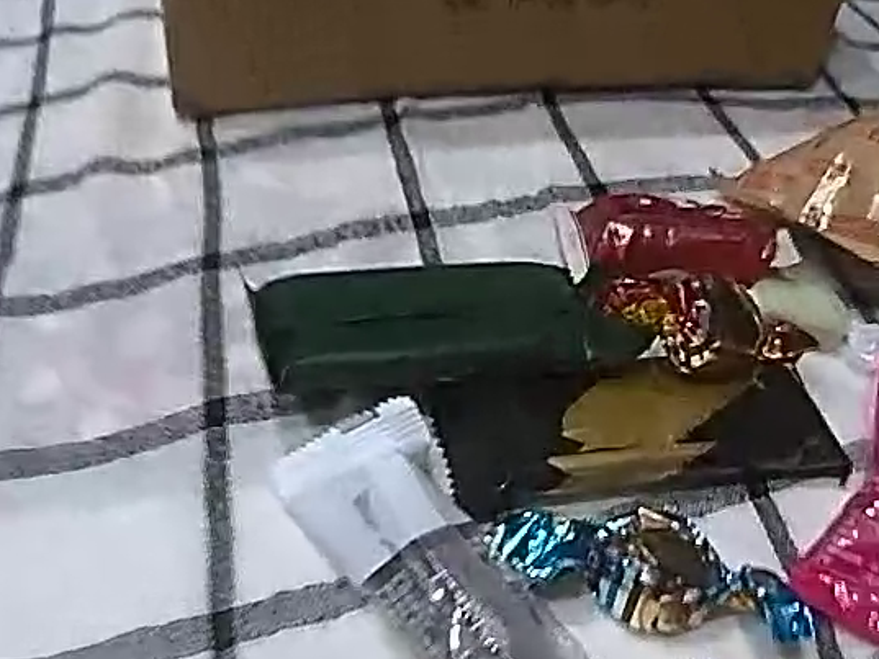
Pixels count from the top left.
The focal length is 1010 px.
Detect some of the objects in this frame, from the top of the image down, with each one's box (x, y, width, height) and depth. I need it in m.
- red wrapped candy: [575, 191, 199, 94]; 0.249 m
- dark green wrapped snack: [250, 262, 400, 137]; 0.215 m
- black flat packet: [422, 365, 429, 155]; 0.210 m
- blue wrapped candy: [486, 507, 331, 137]; 0.185 m

